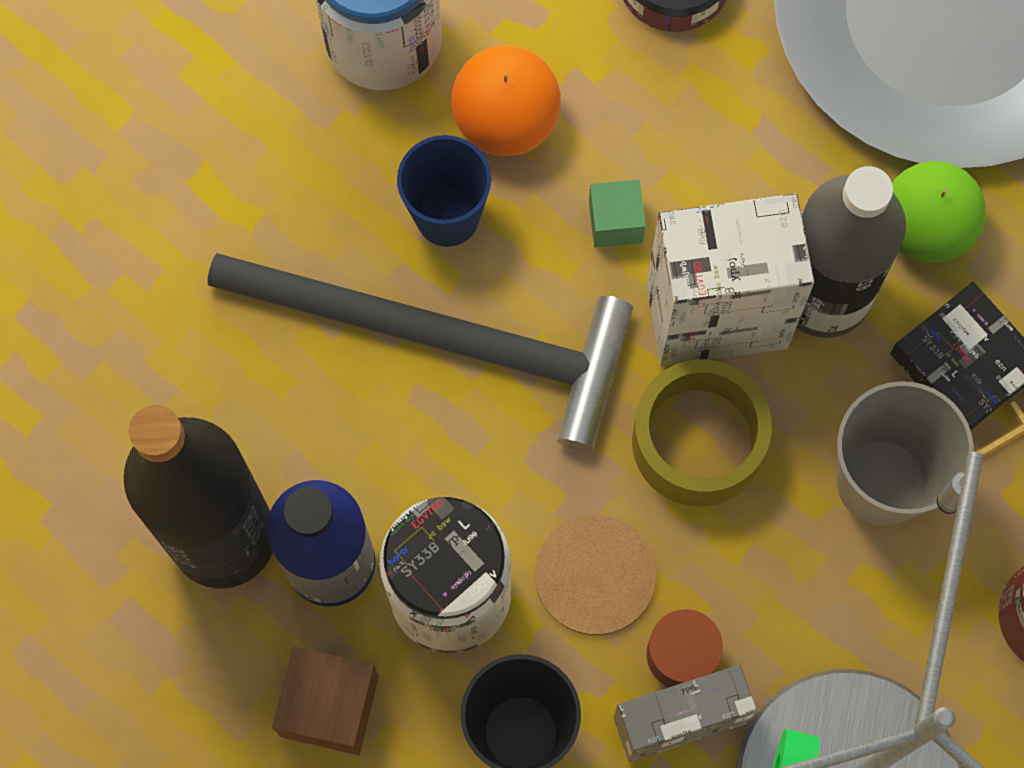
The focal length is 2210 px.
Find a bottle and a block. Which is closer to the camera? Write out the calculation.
Bottle: at (321, 542), depth ≈ 141.8 cm
Block: at (617, 213), depth ≈ 159.4 cm
Compare the depths: 141.8 < 159.4
Closer: bottle
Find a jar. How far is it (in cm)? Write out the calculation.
Location: (447, 574)
Opposite edges: (381, 575), (510, 575)
Apparent size = 510 − 381 = 129 px
Actual size ≈ 8.4 cm
Distance = focal length × actual size / apparent size = 2210 × 8.4 / 129 = 143.9 cm
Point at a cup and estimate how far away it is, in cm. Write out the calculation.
Location: (444, 188)
Opposite edges: (424, 236), (458, 137)
Apparent size = √((458 − 424)² + (236 − 137)²) = 105 px
Actual size ≈ 7.5 cm
Distance = focal length × actual size / apparent size = 2210 × 7.5 / 105 = 157.9 cm
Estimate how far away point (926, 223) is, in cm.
156.3
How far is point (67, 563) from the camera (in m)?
1.564
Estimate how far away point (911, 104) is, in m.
1.648
